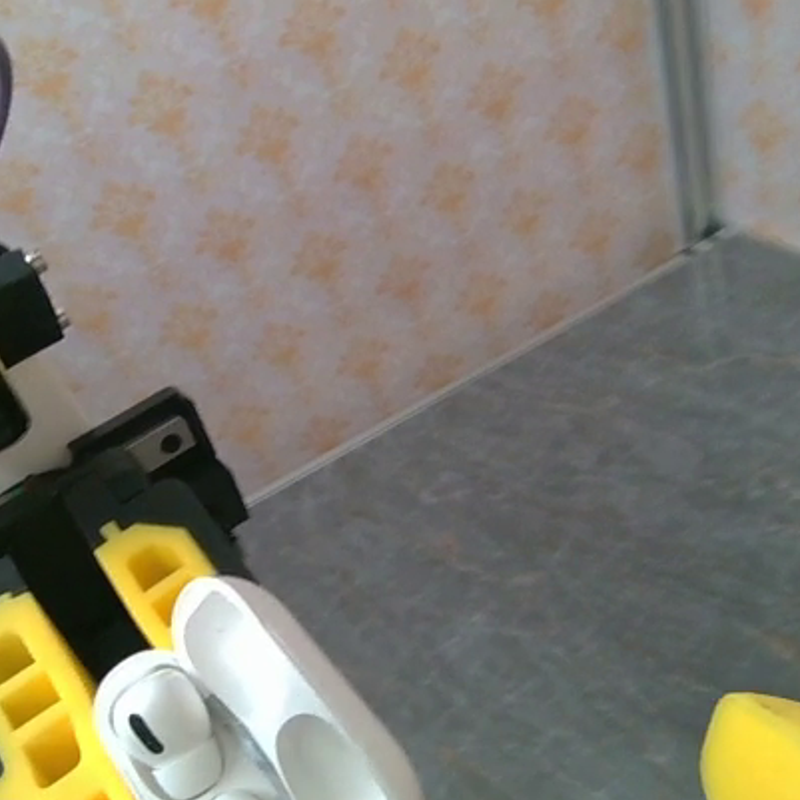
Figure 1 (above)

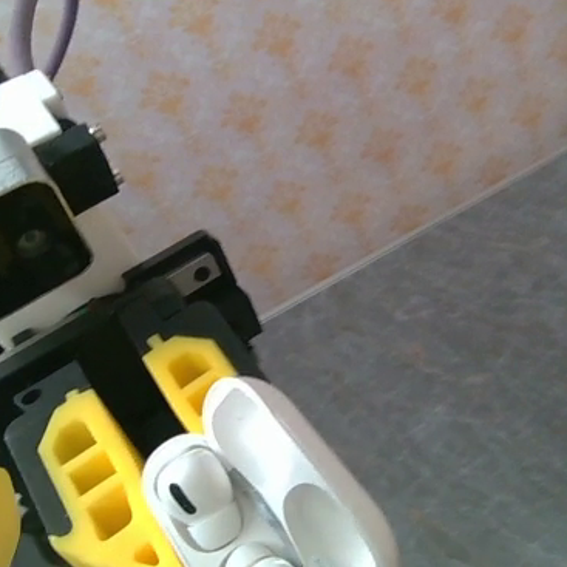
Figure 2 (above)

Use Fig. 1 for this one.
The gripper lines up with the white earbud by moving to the left.
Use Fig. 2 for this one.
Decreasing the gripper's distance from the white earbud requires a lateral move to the left.
